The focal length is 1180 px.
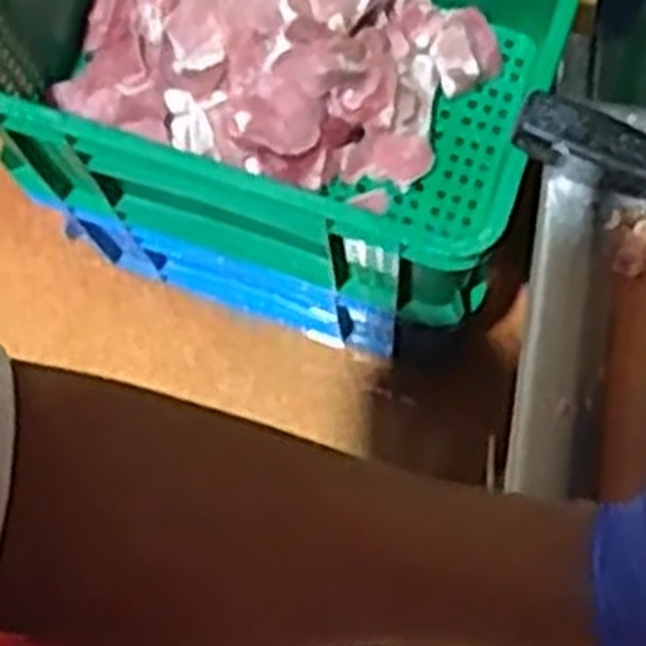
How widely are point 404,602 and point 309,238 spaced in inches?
27.75

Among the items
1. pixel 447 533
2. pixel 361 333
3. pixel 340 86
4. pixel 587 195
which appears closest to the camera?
pixel 447 533

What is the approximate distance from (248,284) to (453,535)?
3.274 feet

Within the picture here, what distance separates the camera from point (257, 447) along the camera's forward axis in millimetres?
400

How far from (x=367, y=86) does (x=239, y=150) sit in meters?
0.15

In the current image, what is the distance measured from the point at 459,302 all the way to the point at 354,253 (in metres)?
0.14

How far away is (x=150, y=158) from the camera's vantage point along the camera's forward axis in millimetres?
1034

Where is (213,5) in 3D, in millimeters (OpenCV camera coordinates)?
(-114, -330, 1217)

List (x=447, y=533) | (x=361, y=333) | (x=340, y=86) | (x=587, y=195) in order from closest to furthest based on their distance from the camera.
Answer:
(x=447, y=533), (x=587, y=195), (x=340, y=86), (x=361, y=333)

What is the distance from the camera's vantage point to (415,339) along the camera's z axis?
1.49 meters

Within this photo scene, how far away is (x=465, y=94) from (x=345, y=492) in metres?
0.93

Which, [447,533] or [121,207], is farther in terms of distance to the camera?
[121,207]

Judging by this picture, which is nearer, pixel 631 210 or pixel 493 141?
pixel 631 210

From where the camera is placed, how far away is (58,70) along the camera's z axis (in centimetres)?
134.0

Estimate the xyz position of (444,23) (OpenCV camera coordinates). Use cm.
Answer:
(13.3, -32.9, 126.8)

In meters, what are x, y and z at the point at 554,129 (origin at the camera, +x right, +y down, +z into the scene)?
(0.116, -0.097, 0.577)

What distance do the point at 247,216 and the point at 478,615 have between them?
74.8 centimetres

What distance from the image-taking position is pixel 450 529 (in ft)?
1.29

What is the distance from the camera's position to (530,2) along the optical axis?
1257 mm

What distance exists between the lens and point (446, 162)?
4.144ft

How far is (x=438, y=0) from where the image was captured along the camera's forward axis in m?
1.29

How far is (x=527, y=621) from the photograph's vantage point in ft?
1.25
